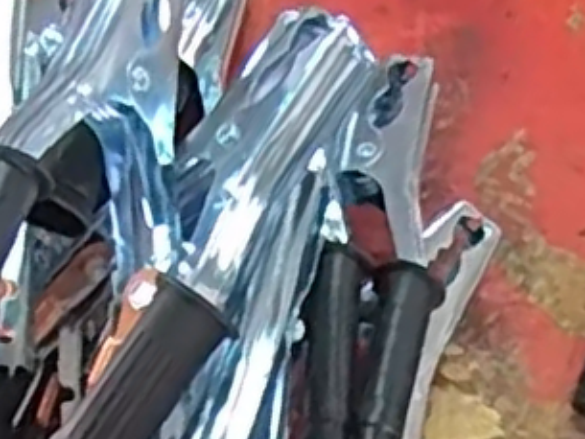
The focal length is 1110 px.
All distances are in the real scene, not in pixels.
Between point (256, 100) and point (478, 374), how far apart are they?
0.141m

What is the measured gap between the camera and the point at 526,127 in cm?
43.9

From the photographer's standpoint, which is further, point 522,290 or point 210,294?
point 522,290

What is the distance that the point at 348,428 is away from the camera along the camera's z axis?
305mm

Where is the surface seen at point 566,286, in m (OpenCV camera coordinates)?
(0.099, 0.024, 0.402)

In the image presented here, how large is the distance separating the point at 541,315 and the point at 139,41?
0.185 m

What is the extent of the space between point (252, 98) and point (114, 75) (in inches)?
1.52

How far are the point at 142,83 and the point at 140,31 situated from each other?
0.55 inches

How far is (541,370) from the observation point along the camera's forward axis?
1.259ft

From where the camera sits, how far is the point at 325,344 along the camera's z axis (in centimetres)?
31.5

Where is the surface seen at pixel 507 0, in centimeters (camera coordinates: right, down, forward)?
(9.2, -9.4, 47.4)

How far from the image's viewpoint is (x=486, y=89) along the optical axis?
0.448 m

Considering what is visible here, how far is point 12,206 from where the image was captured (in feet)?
0.812

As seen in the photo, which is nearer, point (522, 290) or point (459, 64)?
point (522, 290)

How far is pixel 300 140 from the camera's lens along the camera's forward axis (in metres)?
0.296

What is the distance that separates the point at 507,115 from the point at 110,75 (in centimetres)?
20.8

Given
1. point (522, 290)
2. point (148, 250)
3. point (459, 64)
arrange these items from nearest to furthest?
1. point (148, 250)
2. point (522, 290)
3. point (459, 64)

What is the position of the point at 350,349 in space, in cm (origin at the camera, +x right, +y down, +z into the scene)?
(1.6, 3.7, 31.8)

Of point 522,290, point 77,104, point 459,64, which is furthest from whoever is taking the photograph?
point 459,64

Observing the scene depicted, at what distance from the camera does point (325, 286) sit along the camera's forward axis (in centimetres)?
32.0

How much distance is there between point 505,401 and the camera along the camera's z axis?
378 millimetres

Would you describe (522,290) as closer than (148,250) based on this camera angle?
No

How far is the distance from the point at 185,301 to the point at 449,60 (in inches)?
8.79
